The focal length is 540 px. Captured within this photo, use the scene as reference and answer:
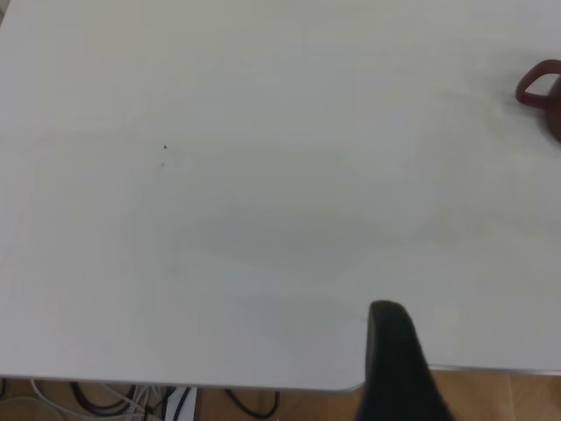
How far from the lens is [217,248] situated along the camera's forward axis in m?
0.509

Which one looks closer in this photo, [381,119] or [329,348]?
[329,348]

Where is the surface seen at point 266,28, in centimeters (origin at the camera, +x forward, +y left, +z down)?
(63.0, 2.4, -22.0)

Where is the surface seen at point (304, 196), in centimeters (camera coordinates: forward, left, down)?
(53.2, -1.8, -2.0)

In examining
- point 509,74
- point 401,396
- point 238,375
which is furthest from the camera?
point 509,74

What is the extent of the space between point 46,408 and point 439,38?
1.179m

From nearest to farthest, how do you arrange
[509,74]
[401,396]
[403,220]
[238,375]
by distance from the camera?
[401,396]
[238,375]
[403,220]
[509,74]

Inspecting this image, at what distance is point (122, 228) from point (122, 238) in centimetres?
1.0

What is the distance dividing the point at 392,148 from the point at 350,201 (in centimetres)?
7.7

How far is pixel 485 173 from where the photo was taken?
0.541 m

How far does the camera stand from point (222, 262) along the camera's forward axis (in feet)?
1.649

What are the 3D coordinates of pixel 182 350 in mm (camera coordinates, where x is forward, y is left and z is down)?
(468, 90, 116)

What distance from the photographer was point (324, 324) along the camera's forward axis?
476mm

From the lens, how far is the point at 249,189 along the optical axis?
53.6 cm

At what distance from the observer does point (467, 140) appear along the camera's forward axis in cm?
55.8

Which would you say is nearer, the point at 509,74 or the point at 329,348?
the point at 329,348

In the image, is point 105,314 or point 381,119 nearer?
point 105,314

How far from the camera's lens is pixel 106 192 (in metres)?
0.537

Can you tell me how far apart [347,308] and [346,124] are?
0.201m

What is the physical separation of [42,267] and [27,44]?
0.283m

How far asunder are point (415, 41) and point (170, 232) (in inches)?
13.86

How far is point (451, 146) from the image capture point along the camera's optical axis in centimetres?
55.6

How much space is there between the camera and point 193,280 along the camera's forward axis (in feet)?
1.626
